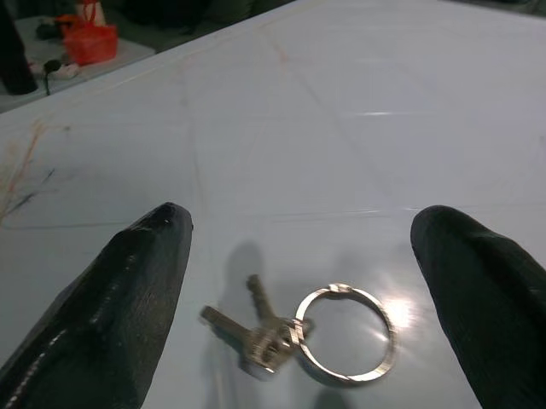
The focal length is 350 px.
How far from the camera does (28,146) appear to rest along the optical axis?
0.231m

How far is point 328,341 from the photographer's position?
13.8cm

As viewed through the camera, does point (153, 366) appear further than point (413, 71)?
No

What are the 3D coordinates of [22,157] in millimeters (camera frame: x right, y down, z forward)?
(-161, -28, 223)

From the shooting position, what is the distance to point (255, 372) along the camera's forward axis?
12.8 centimetres

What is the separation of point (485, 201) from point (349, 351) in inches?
5.07

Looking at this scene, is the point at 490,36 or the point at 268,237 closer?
the point at 268,237

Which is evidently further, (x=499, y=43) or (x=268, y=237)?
(x=499, y=43)

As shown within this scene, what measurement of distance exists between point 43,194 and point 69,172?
0.021 metres

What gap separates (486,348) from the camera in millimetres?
71

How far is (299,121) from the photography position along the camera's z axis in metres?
0.261

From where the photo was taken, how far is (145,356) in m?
0.071

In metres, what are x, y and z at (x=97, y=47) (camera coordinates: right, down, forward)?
(-0.483, -0.425, 0.956)

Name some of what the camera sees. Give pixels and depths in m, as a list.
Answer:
- keys [294, 336]: 0.138 m

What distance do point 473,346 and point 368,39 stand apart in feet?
1.305

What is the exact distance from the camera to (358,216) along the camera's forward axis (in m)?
0.190

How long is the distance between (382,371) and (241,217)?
0.099 metres

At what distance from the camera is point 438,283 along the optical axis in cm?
9.0
